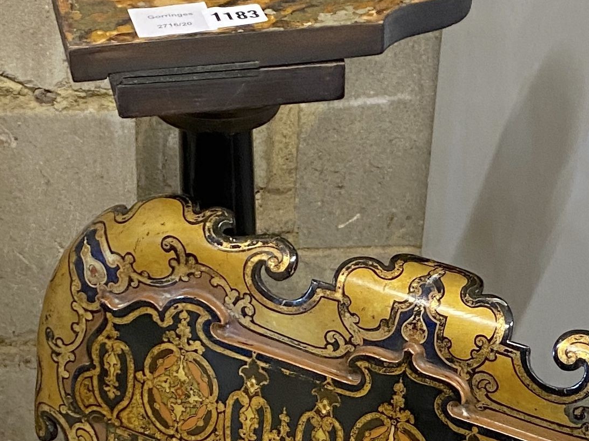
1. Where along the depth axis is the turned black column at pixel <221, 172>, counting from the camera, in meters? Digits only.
1.793
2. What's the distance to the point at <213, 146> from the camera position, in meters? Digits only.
1.779
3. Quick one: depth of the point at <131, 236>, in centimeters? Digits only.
163.9
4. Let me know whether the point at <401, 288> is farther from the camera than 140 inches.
no
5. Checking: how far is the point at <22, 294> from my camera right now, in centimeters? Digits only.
218.1
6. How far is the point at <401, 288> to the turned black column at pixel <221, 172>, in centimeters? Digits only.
28.0
